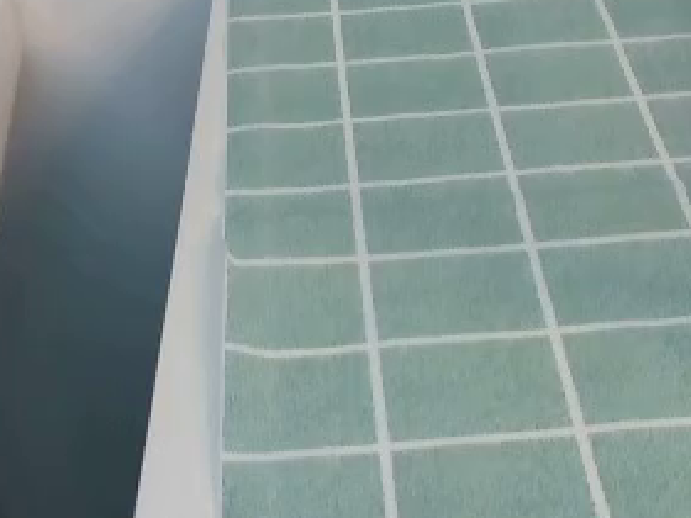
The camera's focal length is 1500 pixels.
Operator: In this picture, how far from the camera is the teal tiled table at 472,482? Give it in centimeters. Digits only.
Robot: 36.9
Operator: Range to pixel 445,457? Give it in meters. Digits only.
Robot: 0.378
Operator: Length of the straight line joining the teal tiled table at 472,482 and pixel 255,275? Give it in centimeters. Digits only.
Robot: 11.2
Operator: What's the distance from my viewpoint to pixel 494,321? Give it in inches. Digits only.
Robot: 16.8
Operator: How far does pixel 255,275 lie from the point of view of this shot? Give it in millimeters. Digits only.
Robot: 450
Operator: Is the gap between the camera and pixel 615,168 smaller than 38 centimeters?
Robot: no
